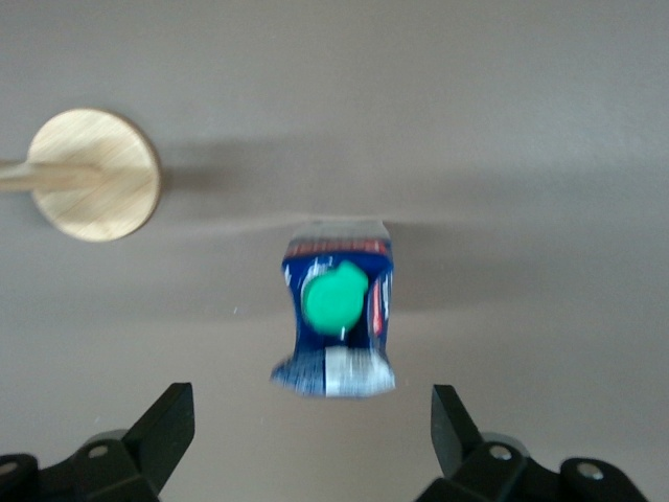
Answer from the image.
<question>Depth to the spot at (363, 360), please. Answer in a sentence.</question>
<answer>In this image, the depth of the spot at (363, 360) is roughly 7.9 in.</answer>
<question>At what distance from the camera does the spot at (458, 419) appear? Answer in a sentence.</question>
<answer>The distance between the lens and the spot at (458, 419) is 4.8 in.</answer>
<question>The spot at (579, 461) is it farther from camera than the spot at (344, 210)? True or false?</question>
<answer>False</answer>
